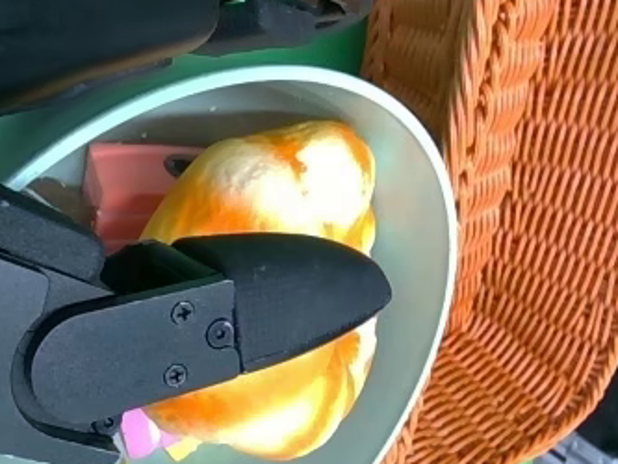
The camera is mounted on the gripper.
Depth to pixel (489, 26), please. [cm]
23.6 cm
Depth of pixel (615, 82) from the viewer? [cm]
38.1 cm
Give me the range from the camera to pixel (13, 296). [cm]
10.2 cm
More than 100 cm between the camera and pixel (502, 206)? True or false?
false
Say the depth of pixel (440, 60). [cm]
26.4 cm
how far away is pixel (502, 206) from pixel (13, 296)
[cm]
36.6 cm
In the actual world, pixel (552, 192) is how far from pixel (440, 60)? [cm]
17.7 cm
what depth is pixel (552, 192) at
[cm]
41.4 cm
